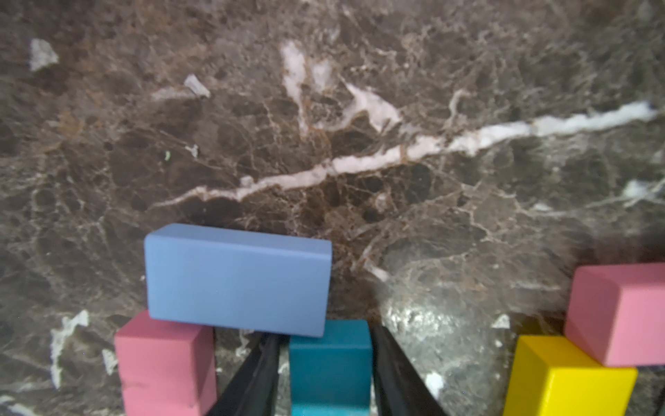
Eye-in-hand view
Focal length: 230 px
Operator: Along the viewing direction, how far away is the light-blue block at pixel (238, 279) (cm)?
Robot: 7.5
Operator: Pixel (271, 267) is how far from the camera (cm)?
Robot: 7.4
Operator: Say the depth of the teal block at pixel (328, 364). In cm, please.
Robot: 8.2
Operator: Depth reading at pixel (183, 200) (cm)?
Robot: 8.6
Operator: Quick check: how far is pixel (271, 267) from the teal block at pixel (328, 364) (cm)?
Robot: 3.9
Operator: Estimate the camera's range to pixel (210, 286). In cm, please.
Robot: 7.6
Operator: Find the depth of pixel (401, 55). In cm, please.
Robot: 7.5
